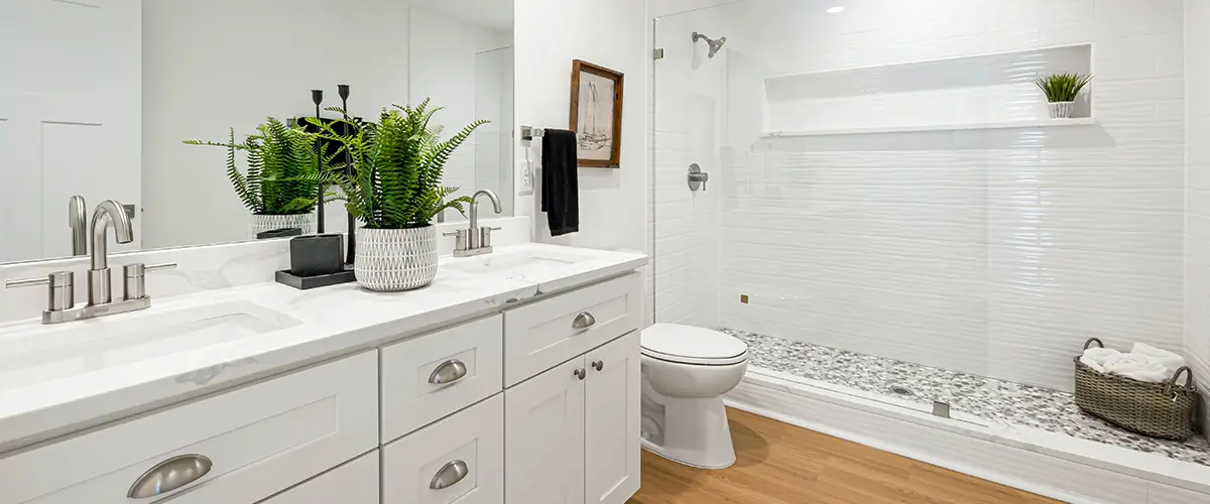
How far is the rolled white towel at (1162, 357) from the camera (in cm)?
223.0
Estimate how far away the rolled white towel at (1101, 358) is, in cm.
236.8
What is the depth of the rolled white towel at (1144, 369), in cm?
219.3
